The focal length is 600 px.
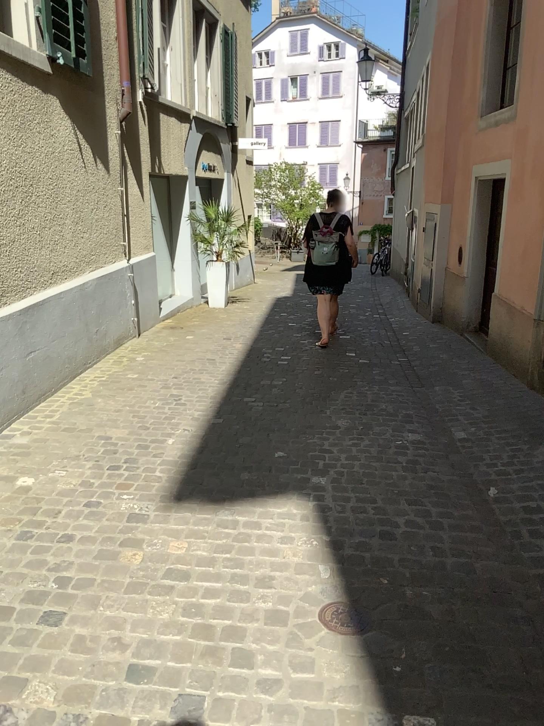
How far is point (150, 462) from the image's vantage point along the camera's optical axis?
3260 mm

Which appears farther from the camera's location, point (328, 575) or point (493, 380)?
point (493, 380)

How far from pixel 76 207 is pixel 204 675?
13.6 ft

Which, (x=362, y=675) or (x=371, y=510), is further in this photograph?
(x=371, y=510)

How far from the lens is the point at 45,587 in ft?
7.11

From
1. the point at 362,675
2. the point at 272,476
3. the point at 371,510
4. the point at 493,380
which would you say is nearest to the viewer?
the point at 362,675

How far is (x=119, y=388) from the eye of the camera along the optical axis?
14.8ft

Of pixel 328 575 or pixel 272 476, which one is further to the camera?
pixel 272 476

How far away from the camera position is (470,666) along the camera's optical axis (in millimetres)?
1862

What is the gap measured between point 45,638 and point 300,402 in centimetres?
268

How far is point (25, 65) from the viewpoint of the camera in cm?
415

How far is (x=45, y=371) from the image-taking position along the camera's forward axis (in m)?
4.27

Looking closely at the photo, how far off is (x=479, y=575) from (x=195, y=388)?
274 cm

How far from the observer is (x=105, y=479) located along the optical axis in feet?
9.94

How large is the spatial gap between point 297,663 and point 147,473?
4.93ft

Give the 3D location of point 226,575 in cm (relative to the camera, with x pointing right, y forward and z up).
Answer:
(-17, 227, -81)

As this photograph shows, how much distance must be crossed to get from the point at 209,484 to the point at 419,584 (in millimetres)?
1173

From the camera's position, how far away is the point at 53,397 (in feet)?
14.0

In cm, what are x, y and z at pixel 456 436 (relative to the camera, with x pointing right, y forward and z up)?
(113, 372, -47)

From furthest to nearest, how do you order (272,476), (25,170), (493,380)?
(493,380) → (25,170) → (272,476)

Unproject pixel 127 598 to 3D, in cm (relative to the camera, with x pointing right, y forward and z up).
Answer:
(-51, 212, -83)

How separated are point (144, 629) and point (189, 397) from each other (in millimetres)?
2518

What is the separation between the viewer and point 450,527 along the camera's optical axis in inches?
105
